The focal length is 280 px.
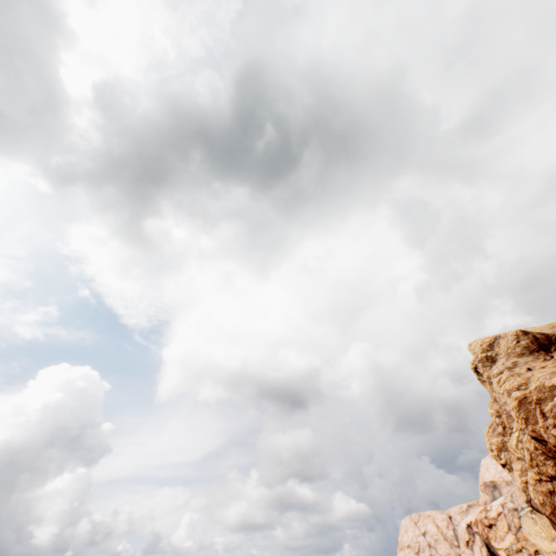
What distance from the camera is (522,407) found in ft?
79.9

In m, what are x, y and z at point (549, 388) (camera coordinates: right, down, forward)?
(22.99, 9.38, 23.55)

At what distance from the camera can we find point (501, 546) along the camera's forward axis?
73188mm

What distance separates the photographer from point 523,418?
24.1 m

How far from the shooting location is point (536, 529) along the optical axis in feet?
198

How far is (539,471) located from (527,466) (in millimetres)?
1067

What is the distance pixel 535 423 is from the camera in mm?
23359

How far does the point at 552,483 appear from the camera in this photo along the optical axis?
890 inches

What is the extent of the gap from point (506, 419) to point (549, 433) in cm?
676

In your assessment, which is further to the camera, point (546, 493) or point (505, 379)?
point (505, 379)

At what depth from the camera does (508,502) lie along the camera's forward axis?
77.8m

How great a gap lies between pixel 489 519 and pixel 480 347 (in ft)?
254

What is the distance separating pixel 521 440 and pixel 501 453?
11.7 feet

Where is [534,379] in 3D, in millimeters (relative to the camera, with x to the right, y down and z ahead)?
(25611, 10097, 27734)

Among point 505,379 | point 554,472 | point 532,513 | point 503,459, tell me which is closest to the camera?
point 554,472

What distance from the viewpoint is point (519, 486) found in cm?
2531

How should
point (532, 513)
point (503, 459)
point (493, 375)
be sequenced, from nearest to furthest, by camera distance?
point (503, 459) < point (493, 375) < point (532, 513)

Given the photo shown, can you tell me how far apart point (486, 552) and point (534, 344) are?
85693mm

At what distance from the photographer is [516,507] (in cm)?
7512

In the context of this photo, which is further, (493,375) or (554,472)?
(493,375)

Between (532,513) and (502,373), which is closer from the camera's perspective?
(502,373)

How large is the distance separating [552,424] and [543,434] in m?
1.16

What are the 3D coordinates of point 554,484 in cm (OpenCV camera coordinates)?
(2235, 1666, 2245)
